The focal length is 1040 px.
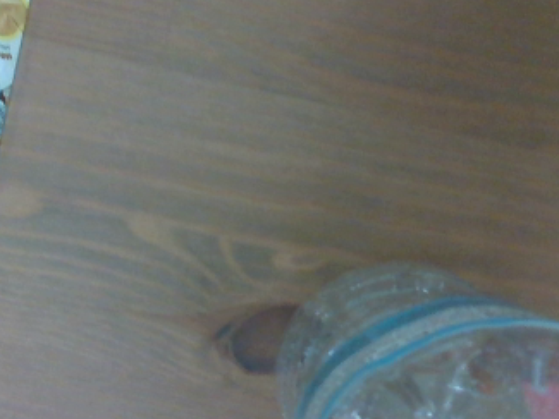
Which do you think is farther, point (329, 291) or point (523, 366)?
point (329, 291)

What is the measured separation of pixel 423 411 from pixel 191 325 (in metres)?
0.150

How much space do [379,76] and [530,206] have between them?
0.059 meters

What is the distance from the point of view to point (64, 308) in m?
0.308

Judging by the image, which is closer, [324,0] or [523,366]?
[523,366]

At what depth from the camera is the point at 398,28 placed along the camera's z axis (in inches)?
12.18

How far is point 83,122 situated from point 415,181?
0.100 m

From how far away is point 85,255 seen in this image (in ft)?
1.010

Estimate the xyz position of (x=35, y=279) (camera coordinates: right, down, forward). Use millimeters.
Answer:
(-73, 21, 308)

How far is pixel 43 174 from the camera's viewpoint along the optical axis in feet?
1.005

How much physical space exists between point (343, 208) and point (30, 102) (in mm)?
98

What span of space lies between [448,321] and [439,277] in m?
0.112

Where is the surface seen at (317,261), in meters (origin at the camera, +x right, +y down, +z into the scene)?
(0.011, 0.016, 0.311)

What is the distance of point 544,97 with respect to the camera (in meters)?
0.312

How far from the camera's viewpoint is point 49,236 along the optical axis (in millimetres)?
307

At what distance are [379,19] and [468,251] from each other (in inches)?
2.88

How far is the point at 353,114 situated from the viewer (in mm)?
310

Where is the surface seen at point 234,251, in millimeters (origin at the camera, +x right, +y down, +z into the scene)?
(-13, 13, 310)

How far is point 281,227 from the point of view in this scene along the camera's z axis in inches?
12.22

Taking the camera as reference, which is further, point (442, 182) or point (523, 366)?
point (442, 182)

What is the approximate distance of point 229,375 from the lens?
0.311m
